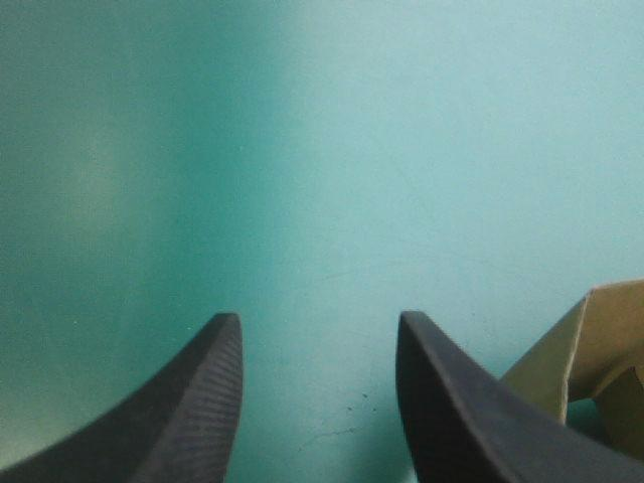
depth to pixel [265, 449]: 324 mm
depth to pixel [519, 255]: 400 mm
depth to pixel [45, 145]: 394 mm
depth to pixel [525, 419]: 74 mm
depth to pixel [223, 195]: 392 mm
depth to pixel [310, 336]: 356 mm
